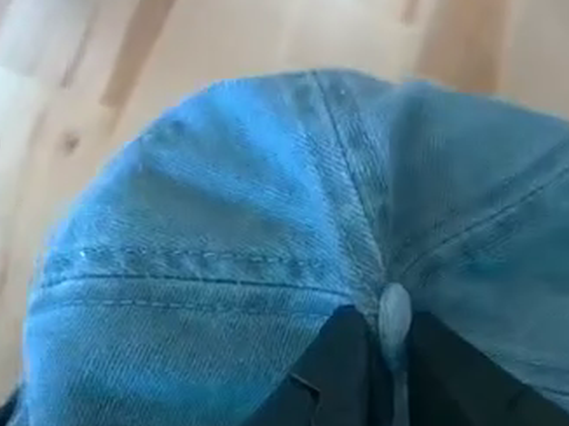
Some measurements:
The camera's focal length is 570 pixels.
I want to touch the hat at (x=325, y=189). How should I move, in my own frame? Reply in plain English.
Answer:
Approximately 1.5 cm to the left, 2.8 cm up and 1.1 cm forward.
